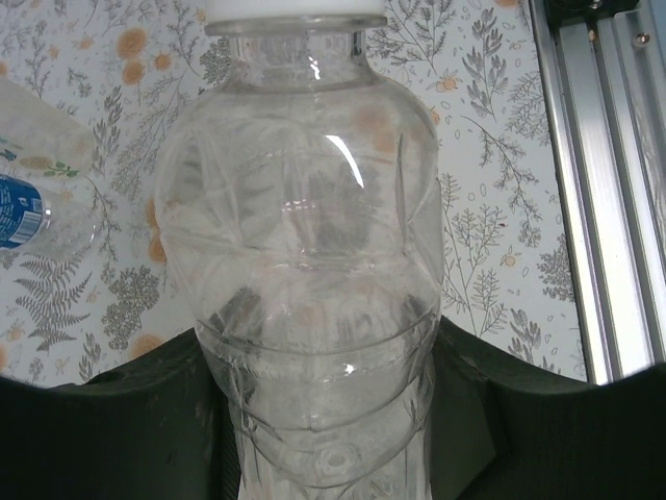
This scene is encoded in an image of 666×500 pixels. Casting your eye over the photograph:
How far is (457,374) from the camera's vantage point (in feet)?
0.264

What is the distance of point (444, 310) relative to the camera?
33.7 centimetres

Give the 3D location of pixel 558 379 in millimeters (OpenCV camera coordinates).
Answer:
(44, 25, 77)

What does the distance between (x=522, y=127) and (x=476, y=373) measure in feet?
1.093

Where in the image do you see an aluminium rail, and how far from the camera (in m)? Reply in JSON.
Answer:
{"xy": [604, 188], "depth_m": 0.326}

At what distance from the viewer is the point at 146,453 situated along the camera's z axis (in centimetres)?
6.3

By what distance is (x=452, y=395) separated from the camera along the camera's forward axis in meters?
0.085

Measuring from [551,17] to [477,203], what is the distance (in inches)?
7.11

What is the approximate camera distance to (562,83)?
35.0 cm

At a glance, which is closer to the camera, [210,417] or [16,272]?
[210,417]

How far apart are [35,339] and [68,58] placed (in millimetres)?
335

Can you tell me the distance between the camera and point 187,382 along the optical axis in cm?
8.0

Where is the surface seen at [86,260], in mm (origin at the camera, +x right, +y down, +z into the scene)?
(-257, 11, 429)

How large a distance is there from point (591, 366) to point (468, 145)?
7.95 inches

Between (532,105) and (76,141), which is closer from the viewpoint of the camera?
(532,105)

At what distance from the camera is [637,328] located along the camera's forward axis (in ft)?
0.992

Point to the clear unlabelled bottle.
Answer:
(307, 250)

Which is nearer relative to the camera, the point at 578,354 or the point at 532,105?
the point at 578,354

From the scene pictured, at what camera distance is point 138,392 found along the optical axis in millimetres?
63
